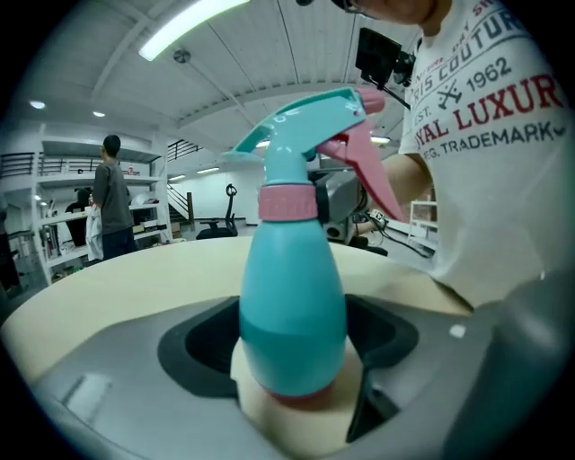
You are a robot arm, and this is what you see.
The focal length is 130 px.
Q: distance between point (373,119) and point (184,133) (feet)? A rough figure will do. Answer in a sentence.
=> The segment joining point (373,119) and point (184,133) has a length of 14 ft.
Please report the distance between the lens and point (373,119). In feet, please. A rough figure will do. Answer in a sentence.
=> In this image, the depth of point (373,119) is roughly 8 ft.
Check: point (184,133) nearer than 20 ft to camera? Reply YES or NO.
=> YES
